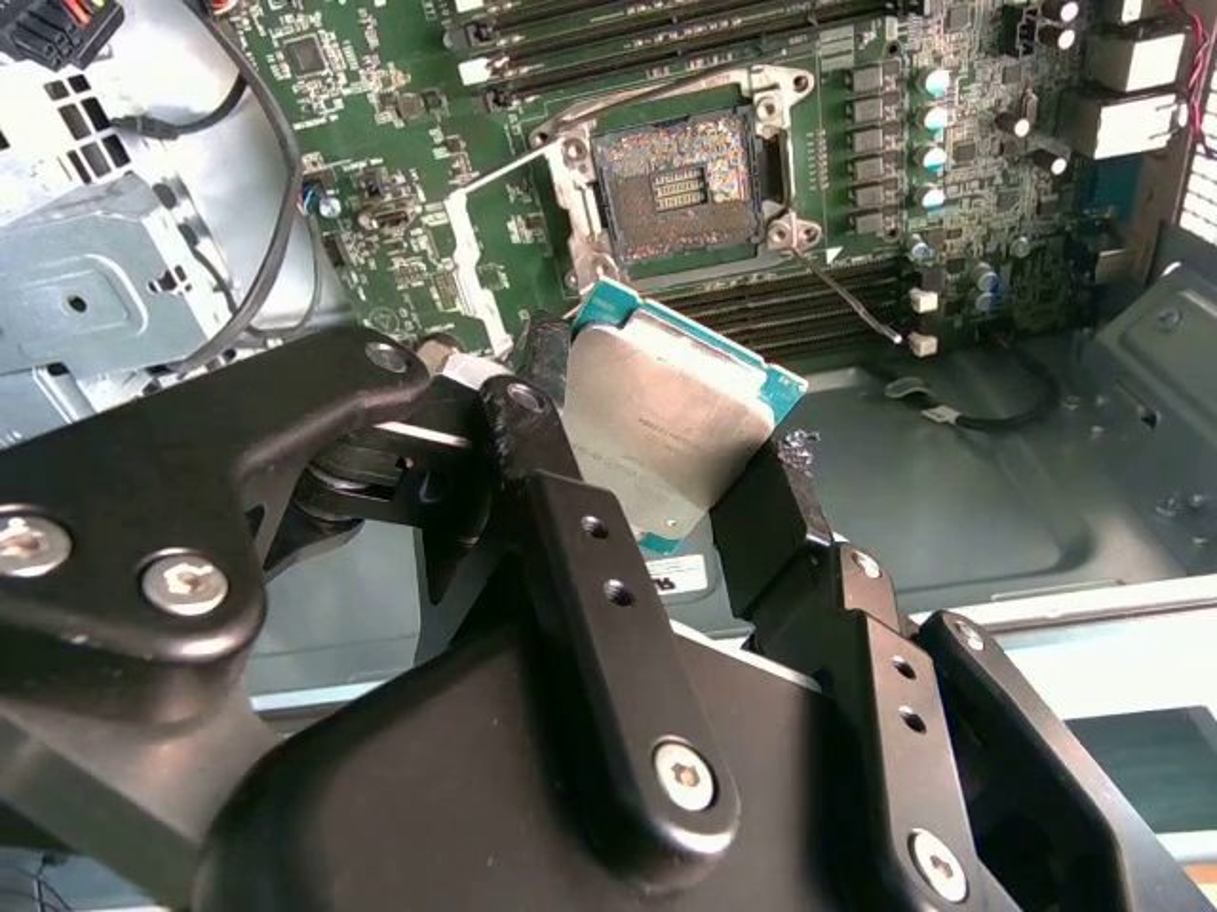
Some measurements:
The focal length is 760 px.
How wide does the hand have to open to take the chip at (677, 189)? 5.6 centimeters
